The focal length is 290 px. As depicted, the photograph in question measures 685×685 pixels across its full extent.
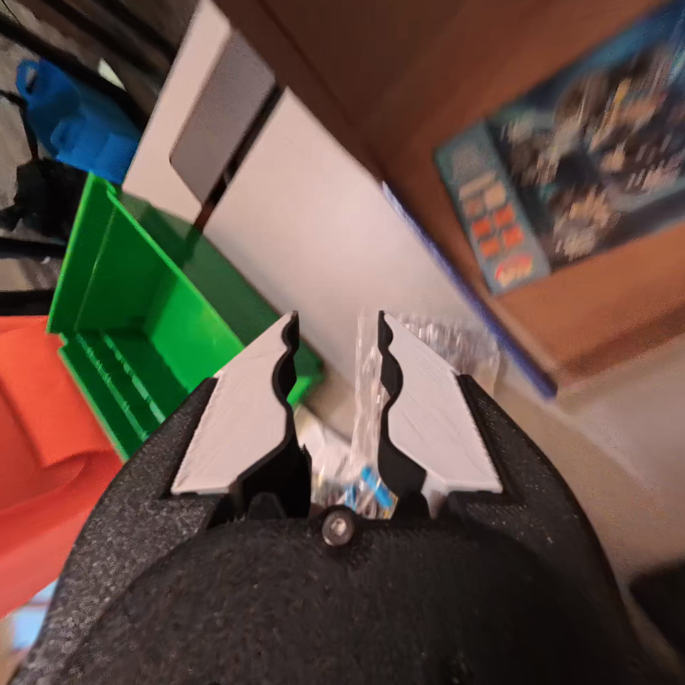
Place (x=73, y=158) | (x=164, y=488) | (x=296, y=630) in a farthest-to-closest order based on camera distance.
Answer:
(x=73, y=158) → (x=164, y=488) → (x=296, y=630)

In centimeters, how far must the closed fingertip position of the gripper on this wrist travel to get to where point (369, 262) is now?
13.3

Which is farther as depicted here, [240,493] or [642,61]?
[642,61]

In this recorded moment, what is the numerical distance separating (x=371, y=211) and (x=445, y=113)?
0.296 ft

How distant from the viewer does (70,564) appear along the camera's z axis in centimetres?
5.0

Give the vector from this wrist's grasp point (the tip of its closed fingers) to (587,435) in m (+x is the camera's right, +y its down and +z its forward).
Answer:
(0.175, 0.081, 0.053)

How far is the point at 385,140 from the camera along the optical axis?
0.759ft

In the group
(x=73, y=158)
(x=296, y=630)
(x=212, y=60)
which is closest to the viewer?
(x=296, y=630)

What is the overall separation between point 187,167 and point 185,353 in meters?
0.24

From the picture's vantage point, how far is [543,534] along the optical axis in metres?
0.06

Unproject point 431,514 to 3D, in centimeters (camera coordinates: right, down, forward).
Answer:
(2.0, 3.9, 6.6)

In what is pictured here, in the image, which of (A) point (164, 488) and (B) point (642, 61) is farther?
(B) point (642, 61)

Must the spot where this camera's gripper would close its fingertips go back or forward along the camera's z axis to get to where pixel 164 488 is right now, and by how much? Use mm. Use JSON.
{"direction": "back", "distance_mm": 91}

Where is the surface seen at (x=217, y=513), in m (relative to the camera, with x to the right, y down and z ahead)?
(-0.025, 0.034, 0.058)

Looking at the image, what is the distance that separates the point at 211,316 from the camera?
14.37 inches

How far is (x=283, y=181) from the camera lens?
0.992 ft

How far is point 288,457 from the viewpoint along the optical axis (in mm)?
71

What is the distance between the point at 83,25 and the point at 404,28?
1841 millimetres

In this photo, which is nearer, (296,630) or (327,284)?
(296,630)

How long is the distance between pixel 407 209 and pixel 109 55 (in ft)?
7.46

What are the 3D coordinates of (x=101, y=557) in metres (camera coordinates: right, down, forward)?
(-0.043, 0.038, 0.051)

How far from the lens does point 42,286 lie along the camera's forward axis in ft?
6.88

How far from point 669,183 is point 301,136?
0.29 m

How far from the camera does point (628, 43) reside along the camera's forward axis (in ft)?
0.59

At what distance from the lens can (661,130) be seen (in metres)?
0.17

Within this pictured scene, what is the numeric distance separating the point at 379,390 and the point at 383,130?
0.20 m

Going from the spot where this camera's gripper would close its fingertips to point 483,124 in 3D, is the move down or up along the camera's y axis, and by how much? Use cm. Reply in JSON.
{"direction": "up", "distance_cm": 15.0}
